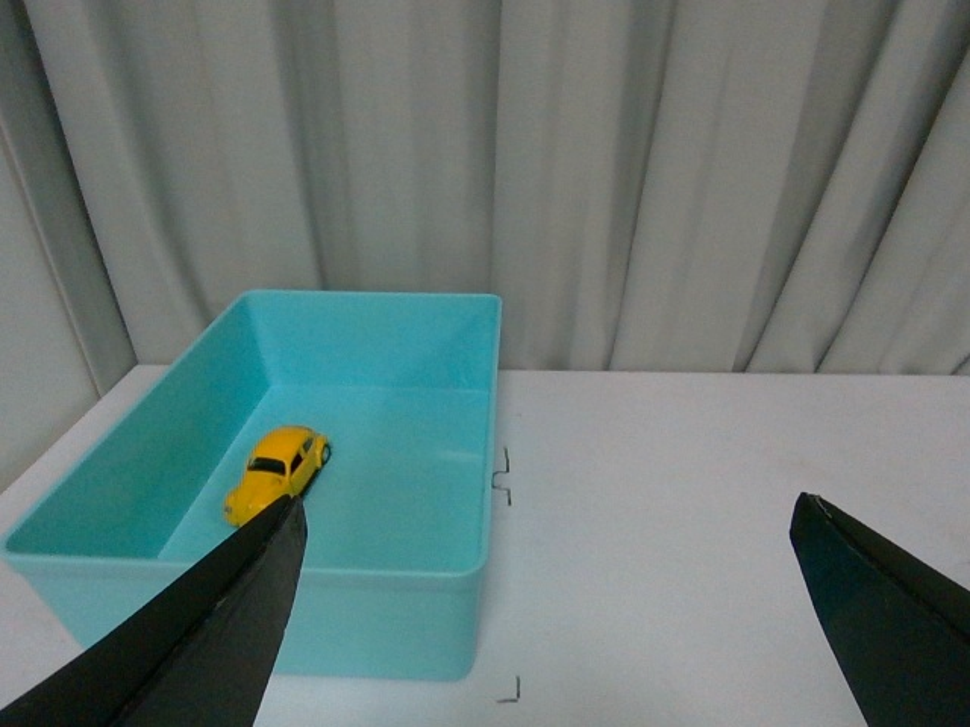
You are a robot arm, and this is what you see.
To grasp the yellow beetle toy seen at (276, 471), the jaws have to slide left.
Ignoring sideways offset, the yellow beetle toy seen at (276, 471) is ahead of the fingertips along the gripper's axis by twenty-five centimetres.
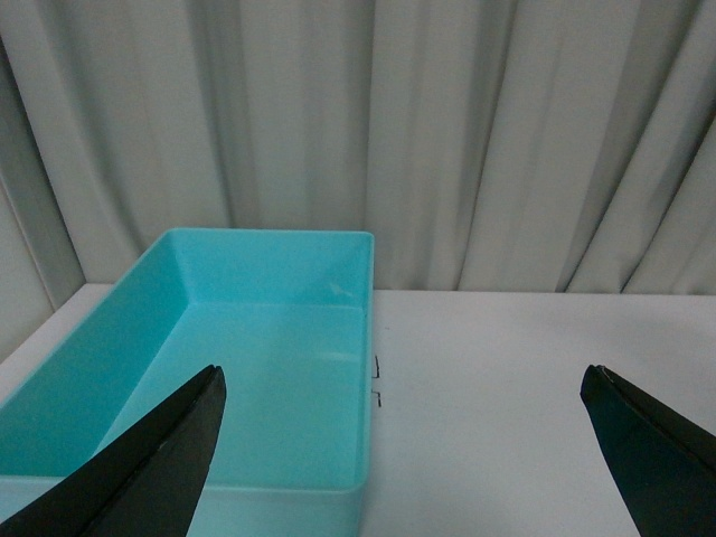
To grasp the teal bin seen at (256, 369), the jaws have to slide left.
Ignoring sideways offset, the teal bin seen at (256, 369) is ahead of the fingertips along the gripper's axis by twenty-seven centimetres.
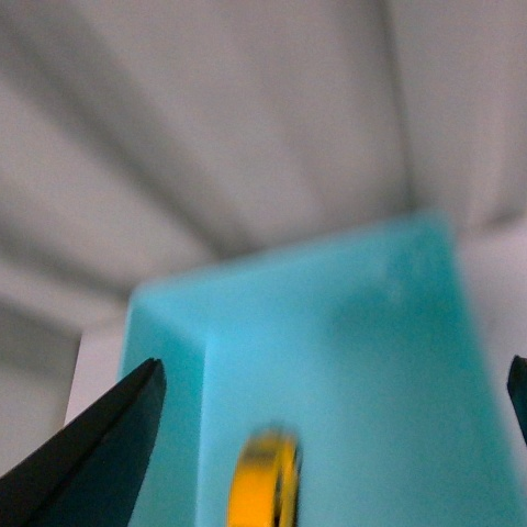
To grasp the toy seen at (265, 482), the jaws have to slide left.
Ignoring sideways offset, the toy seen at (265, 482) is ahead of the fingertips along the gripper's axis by ten centimetres.
